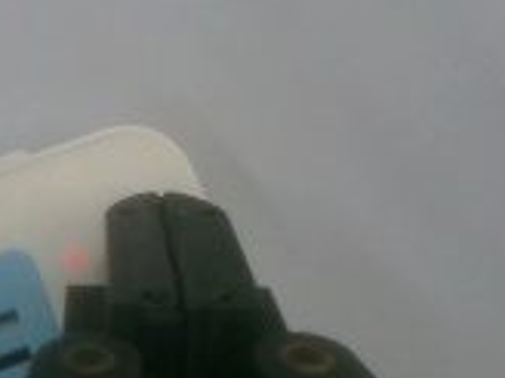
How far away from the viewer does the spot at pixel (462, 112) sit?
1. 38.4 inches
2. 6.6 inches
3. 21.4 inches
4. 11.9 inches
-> 2.
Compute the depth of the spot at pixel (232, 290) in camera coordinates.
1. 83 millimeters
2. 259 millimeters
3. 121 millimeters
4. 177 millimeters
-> 1.
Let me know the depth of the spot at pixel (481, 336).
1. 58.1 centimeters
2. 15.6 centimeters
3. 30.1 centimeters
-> 2.
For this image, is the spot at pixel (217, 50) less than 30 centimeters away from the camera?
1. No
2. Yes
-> 2.
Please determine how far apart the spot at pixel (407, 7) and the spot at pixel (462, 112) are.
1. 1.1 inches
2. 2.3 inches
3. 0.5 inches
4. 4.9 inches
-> 1.
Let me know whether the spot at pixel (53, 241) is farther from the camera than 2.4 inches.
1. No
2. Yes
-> 2.
